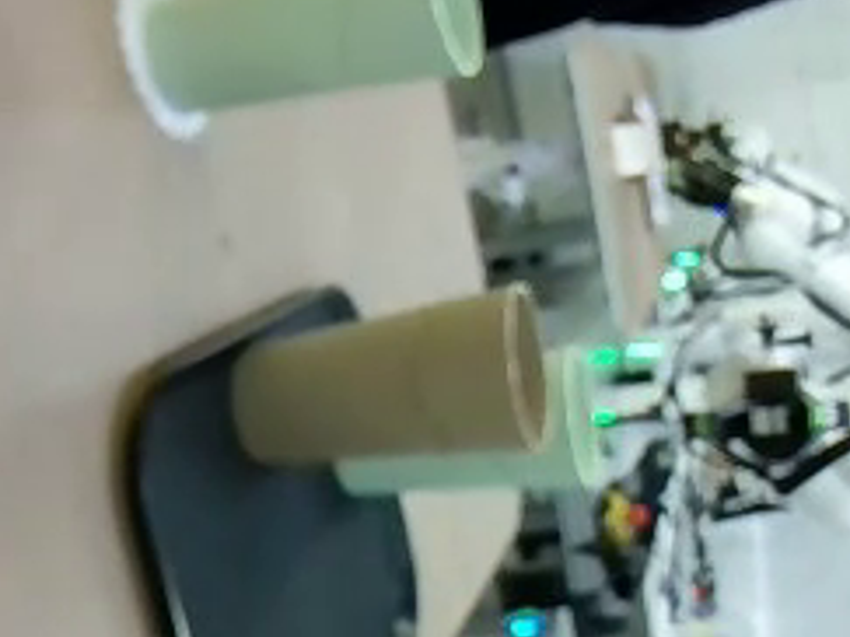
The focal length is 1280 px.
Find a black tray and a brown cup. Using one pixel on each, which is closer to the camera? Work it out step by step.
Black tray: pixel (285, 589), depth ≈ 72.7 cm
Brown cup: pixel (431, 379), depth ≈ 63.4 cm
Comparison: 63.4 < 72.7
Closer to the camera: brown cup
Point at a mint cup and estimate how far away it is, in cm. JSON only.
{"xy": [386, 5], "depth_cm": 58.0}
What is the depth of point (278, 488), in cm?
73.4
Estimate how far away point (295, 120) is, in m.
0.828
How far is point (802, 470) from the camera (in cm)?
114.5
